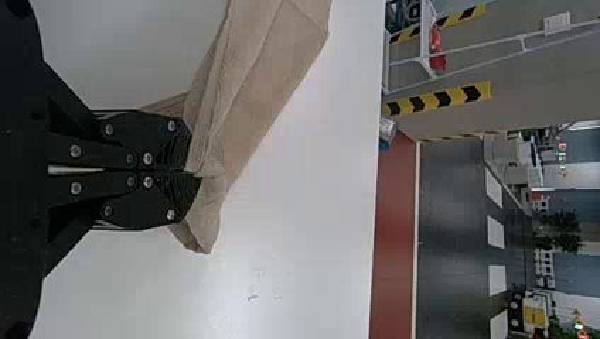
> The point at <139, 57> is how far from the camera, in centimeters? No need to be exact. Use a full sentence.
The point at <139, 57> has a depth from the camera of 30 centimeters.
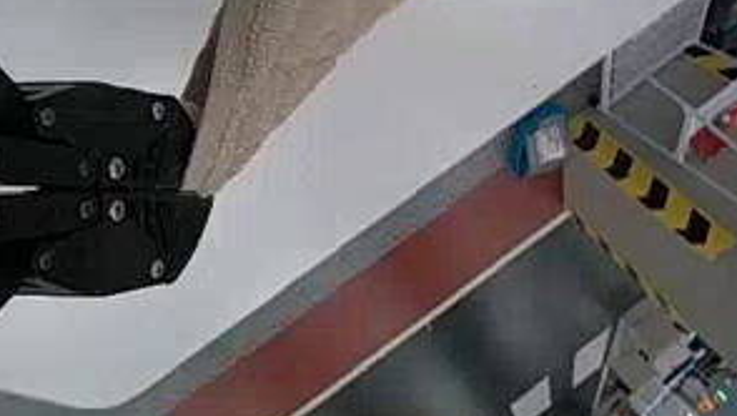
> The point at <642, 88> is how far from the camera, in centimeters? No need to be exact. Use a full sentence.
The point at <642, 88> has a depth from the camera of 227 centimeters.
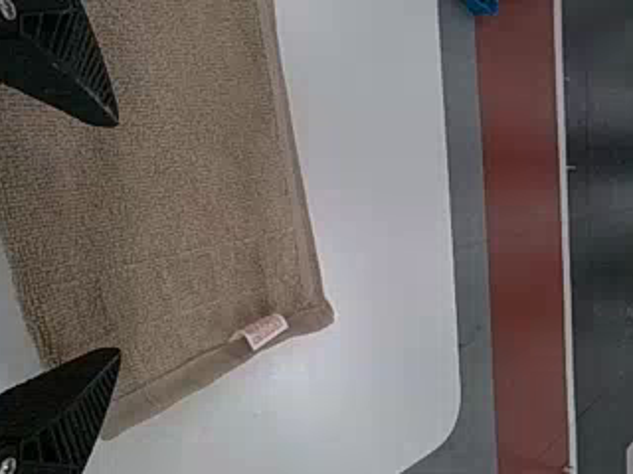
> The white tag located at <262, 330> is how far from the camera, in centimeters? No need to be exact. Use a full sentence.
The white tag located at <262, 330> has a depth from the camera of 25 centimeters.
